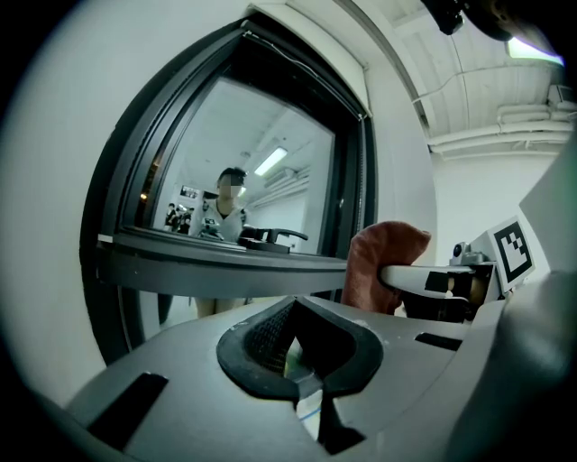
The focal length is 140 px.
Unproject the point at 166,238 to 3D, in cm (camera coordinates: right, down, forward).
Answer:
(-22.6, 1.5, 19.5)

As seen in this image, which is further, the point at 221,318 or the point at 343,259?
the point at 343,259

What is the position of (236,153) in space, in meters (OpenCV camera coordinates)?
(-1.189, -1.659, 2.617)

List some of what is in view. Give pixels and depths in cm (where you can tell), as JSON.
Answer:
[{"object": "cloth", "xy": [379, 263], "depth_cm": 14.5}, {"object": "glass", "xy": [253, 171]}]

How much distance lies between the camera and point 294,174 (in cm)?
315.1

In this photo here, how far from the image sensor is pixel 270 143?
2.275m

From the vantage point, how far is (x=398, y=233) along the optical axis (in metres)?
0.134

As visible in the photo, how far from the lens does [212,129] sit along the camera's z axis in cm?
193.7

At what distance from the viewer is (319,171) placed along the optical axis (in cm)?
79.5

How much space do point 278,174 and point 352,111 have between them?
2961 millimetres

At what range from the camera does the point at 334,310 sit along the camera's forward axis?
77 millimetres

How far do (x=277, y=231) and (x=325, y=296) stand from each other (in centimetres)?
43.4

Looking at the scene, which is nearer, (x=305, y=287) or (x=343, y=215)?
(x=305, y=287)

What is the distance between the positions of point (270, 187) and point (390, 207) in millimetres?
3621

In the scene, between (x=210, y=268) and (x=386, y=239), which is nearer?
(x=386, y=239)

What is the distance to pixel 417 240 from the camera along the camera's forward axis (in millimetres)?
122

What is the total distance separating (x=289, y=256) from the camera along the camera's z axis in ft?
1.143

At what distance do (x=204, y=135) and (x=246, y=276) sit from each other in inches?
122.47
